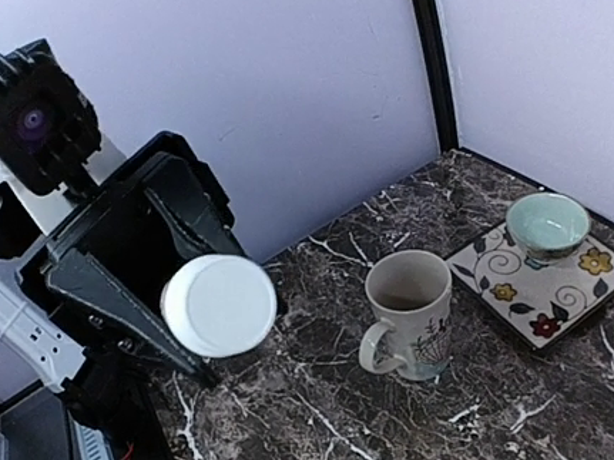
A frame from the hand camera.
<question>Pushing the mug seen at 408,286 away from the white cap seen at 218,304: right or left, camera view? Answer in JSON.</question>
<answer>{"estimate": "right"}</answer>
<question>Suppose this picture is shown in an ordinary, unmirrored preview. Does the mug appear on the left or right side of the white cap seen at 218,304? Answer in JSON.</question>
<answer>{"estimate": "right"}</answer>
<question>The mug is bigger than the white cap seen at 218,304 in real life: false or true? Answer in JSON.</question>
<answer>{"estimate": "true"}</answer>
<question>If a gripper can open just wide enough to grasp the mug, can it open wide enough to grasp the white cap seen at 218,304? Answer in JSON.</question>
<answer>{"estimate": "yes"}</answer>
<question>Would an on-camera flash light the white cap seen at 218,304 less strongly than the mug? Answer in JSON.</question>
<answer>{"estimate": "no"}</answer>
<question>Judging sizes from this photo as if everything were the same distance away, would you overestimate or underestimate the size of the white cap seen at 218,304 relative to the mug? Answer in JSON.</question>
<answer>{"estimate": "overestimate"}</answer>
